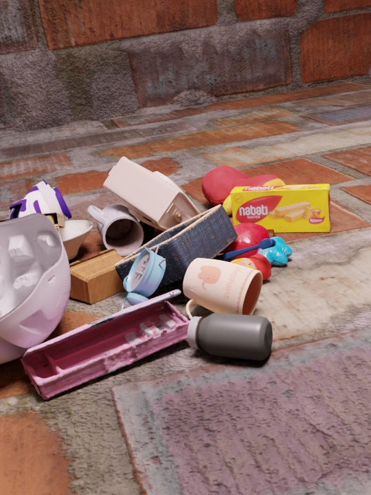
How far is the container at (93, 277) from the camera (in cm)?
111.0
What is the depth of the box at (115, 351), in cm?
87.9
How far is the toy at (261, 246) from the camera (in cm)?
116.6
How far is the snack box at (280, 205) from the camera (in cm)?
129.8
